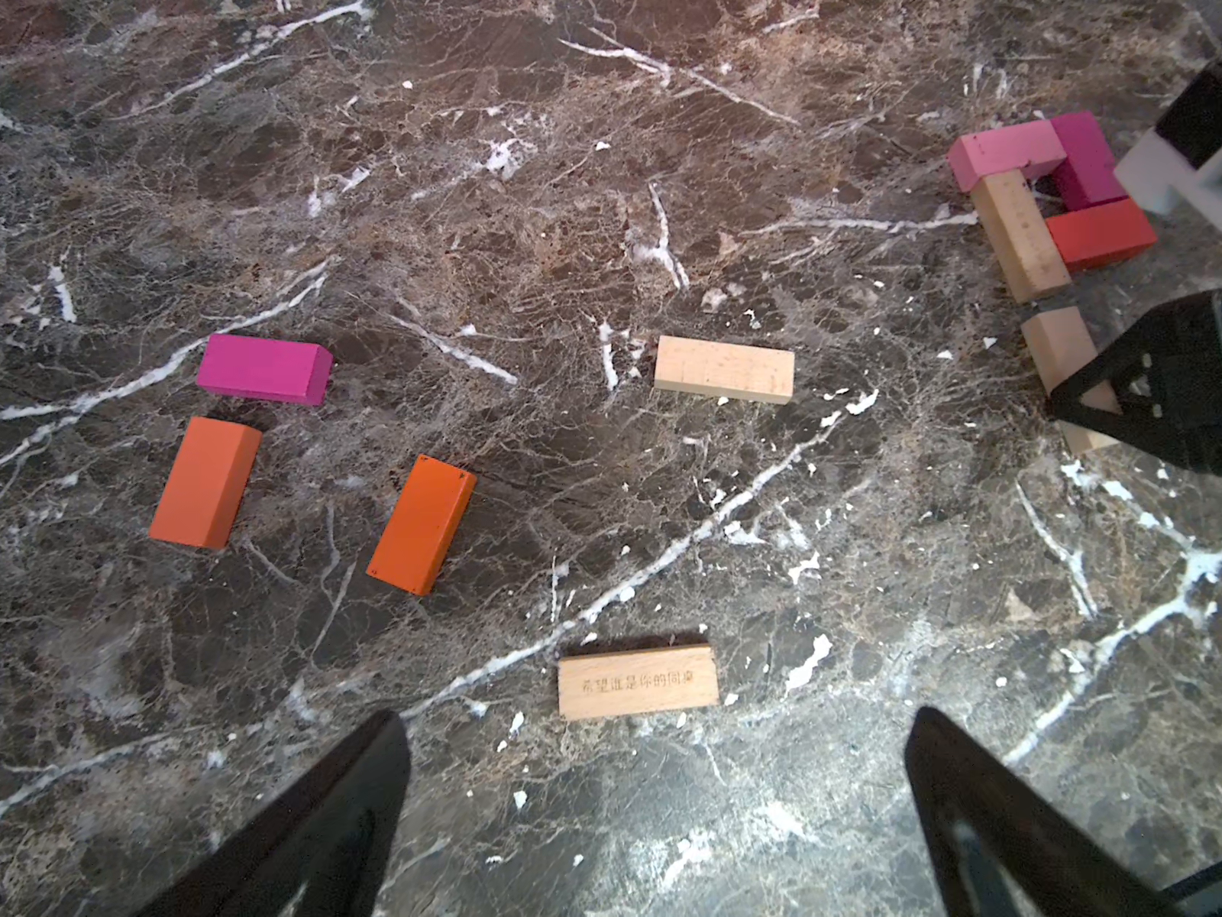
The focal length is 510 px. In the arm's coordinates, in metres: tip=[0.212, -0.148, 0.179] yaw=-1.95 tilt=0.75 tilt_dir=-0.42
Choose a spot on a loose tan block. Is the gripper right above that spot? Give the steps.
Loose tan block: pixel (637, 684)
Spot straight below the gripper: (640, 656)
Offset right in the picture ≈ -0.001 m
Offset up in the picture ≈ -0.011 m
Picture right, in the arm's axes = (cos(yaw), sin(yaw)) = (cos(-1.95), sin(-1.95)) = (-0.370, -0.929)
Picture up, in the arm's axes = (-sin(yaw), cos(yaw)) = (0.929, -0.370)
Move = offset right · picture right + offset up · picture up = -0.001 · (-0.370, -0.929) + (-0.011) · (0.929, -0.370) = (-0.010, 0.005) m
Target = tip + move = (0.212, -0.148) + (-0.010, 0.005) = (0.202, -0.143) m
Length of the move = √((-0.010)² + 0.005²) = 0.011 m
Lined up (within 0.02 m)? 0.011 < 0.02, so yes
